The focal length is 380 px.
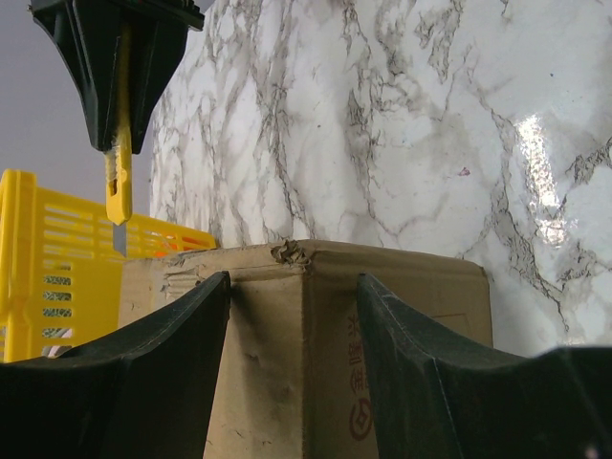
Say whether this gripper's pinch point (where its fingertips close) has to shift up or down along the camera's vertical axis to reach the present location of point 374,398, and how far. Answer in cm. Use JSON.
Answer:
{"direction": "down", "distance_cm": 3.1}

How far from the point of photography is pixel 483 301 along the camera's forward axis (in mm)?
251

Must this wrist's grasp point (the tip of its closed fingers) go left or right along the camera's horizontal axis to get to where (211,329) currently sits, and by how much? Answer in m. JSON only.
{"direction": "left", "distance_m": 0.024}

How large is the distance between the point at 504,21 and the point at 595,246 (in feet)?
0.57

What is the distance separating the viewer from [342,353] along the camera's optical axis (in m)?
0.14

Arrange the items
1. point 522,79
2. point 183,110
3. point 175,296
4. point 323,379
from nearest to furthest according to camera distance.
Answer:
point 323,379, point 175,296, point 522,79, point 183,110

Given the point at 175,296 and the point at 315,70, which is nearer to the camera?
the point at 175,296

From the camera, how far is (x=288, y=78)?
452 millimetres

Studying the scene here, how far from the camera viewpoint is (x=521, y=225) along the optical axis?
252 millimetres

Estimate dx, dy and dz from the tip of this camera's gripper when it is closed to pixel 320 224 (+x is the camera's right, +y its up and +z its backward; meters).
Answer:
(0.019, 0.029, -0.238)

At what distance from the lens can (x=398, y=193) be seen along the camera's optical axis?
1.065 ft

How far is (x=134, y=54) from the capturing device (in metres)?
0.22

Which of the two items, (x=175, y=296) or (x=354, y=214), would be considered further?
(x=354, y=214)

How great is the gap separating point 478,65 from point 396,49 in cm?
8.6

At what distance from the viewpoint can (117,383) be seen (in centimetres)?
6.2

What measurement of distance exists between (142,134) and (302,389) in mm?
186

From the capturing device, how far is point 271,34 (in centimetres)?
48.8

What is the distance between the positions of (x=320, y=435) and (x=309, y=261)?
60mm

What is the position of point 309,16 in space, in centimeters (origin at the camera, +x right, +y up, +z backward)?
(0.1, 25.5, -43.7)

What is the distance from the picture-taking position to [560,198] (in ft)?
0.78

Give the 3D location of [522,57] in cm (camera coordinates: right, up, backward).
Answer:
(15.2, 12.5, -26.3)

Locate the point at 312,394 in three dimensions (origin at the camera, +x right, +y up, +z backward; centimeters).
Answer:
(0.1, -5.4, -12.6)

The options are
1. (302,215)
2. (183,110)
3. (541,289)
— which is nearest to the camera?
(541,289)

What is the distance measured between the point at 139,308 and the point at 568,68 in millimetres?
313

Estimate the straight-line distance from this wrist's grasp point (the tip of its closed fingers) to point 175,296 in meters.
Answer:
0.07

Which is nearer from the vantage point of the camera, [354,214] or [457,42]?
[457,42]

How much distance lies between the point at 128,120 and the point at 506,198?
0.25 m
